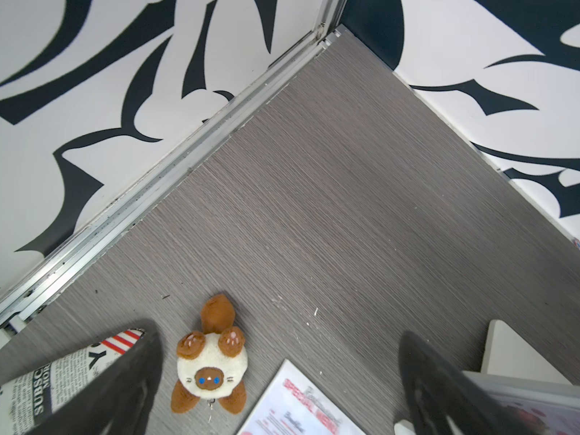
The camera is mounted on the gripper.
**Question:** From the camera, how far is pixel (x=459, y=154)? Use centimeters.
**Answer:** 43.2 centimeters

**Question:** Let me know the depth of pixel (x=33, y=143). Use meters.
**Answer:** 0.208 meters

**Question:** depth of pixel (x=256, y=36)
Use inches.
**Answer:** 14.3 inches

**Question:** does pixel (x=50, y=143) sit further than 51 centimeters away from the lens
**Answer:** no

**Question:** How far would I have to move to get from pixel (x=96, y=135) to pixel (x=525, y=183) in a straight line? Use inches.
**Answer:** 26.3 inches

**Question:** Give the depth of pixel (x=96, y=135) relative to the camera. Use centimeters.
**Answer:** 25.6 centimeters

